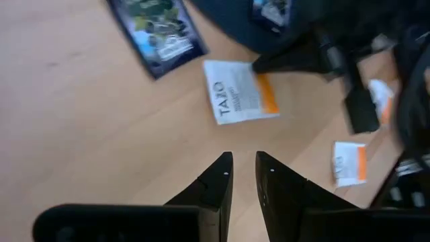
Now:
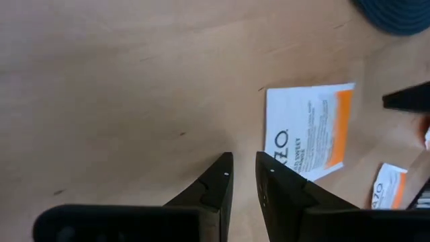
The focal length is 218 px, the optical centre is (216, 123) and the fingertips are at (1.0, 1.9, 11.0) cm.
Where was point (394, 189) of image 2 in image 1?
[355, 160]
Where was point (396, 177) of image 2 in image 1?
[353, 152]
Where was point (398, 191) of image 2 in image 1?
[359, 161]
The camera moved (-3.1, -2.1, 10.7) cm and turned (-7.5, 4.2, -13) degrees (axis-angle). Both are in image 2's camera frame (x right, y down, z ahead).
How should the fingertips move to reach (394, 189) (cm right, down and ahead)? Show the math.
Match in image 1: (355, 160)
Lens distortion: small
With the camera's turn undone = (355, 160) rotated by (7.5, -4.2, 13) degrees = (323, 157)
Shift in x = 323 - 394 = -71 px
Pixels from centre = 323 - 216 = 107 px
Depth = (focal length * move right - pixels from centre * move ahead) / shift = (218 * (-3.1) - 107 * 10.7) / (-71) = (-675.8 - 1144.9) / (-71) = -1820.7 / (-71) = 25.6 cm
Right of the camera ≈ 21.2 cm
Down from the camera ≈ 7.9 cm
From the fingertips = (right, down, depth) - fingertips = (21.2, 7.9, 25.6) - (1.0, 1.9, 11.0) = (20.2, 6.0, 14.6) cm
Between the fingers? no
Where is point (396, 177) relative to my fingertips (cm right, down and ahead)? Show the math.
Match in image 1: (353, 152)
Lens distortion: small
With the camera's turn undone = (353, 152) rotated by (7.5, -4.2, 13) degrees = (324, 149)
Shift in x = 324 - 396 = -72 px
Pixels from centre = 324 - 216 = 108 px
Depth = (focal length * move right - pixels from centre * move ahead) / shift = (218 * (-3.1) - 108 * 10.7) / (-72) = (-675.8 - 1155.6) / (-72) = -1831.4 / (-72) = 25.4 cm
Right of the camera ≈ 21.1 cm
Down from the camera ≈ 6.3 cm
From the fingertips = (right, down, depth) - fingertips = (21.1, 6.3, 25.4) - (1.0, 1.9, 11.0) = (20.1, 4.4, 14.4) cm
Between the fingers? no
